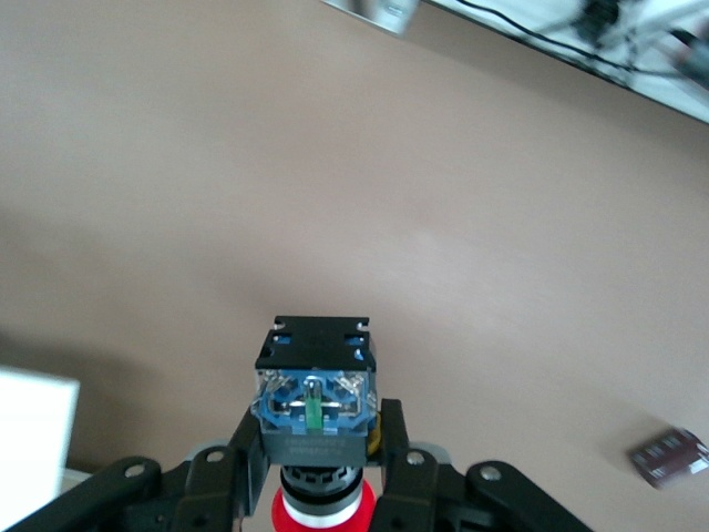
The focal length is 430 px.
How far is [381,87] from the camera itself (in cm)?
41.3

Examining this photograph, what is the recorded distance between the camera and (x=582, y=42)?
393mm

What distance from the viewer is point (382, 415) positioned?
5.63 inches

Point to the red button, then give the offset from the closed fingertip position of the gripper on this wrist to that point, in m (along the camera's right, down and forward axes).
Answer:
(317,389), offset (-0.001, -0.023, -0.035)

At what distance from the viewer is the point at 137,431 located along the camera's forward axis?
0.42 metres

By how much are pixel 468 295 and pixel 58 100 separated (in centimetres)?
46.1

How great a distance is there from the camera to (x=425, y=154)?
0.41 metres

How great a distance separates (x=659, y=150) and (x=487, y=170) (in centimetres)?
15.6

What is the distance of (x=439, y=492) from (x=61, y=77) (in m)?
0.53

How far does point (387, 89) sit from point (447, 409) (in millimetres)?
310

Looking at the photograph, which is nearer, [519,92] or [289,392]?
[289,392]

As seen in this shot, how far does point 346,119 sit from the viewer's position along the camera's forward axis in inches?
16.34

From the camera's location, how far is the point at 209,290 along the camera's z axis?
420mm

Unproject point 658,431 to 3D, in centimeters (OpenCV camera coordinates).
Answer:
(27.1, 14.7, 38.1)

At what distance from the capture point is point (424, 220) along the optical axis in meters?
0.41

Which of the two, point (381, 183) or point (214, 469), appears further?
point (381, 183)

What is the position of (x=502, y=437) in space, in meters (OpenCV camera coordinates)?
(0.134, 0.156, 0.393)
